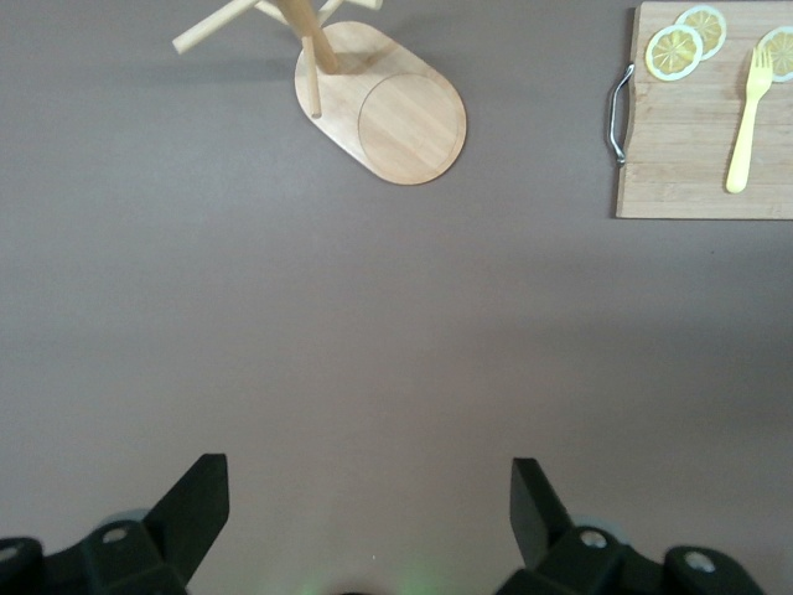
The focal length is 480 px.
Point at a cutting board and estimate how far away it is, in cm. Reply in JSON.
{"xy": [684, 123], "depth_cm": 55.8}
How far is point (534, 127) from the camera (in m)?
0.579
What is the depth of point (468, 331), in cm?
63.0
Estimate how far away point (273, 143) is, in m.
0.588
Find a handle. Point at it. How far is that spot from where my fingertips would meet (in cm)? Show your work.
Where the fingertips would meet: pixel (370, 484), depth ≈ 16.4 cm
Handle: pixel (741, 154), depth ≈ 55.8 cm
Ahead = object depth - fingertip depth = 55.8 - 16.4 = 39.4 cm
Right of the fingertips ≈ 41.0 cm
Down from the fingertips ≈ -23.6 cm
Total distance = √(ahead² + right² + down²) = √(39.4² + 41.0² + (-23.6)²) = 61.6 cm
